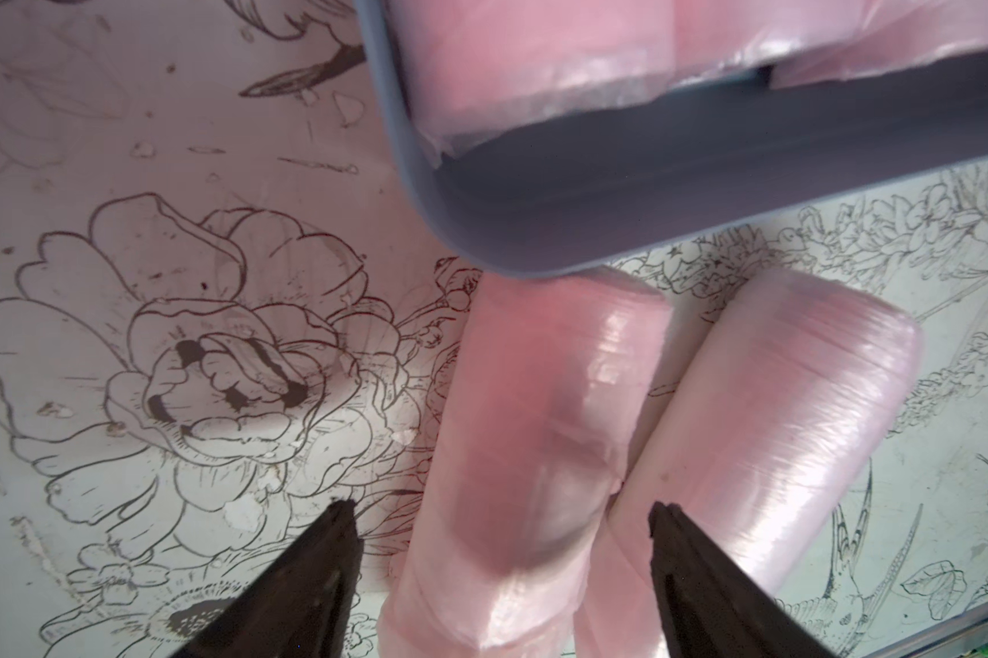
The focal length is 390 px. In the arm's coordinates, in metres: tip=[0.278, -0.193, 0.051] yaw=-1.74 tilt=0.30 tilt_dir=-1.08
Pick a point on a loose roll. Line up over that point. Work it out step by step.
Loose roll: at (529, 422)
Going straight down, the gripper lands at: (508, 525)
Gap right in the picture ≈ 0.004 m
Gap up in the picture ≈ 0.029 m
Picture right, in the arm's axes = (cos(yaw), sin(yaw)) = (cos(-1.74), sin(-1.74)) = (-0.168, -0.986)
Picture up, in the arm's axes = (-sin(yaw), cos(yaw)) = (0.986, -0.168)
Move = gap right * picture right + gap up * picture up = 0.004 * (-0.168, -0.986) + 0.029 * (0.986, -0.168) = (0.028, -0.009) m
New position = tip + move = (0.278, -0.193) + (0.028, -0.009) = (0.306, -0.202) m
Distance to move = sqrt(0.028^2 + (-0.009)^2) = 0.029 m
Lined up to begin with (within 0.02 m)? 0.029 >= 0.02, so no
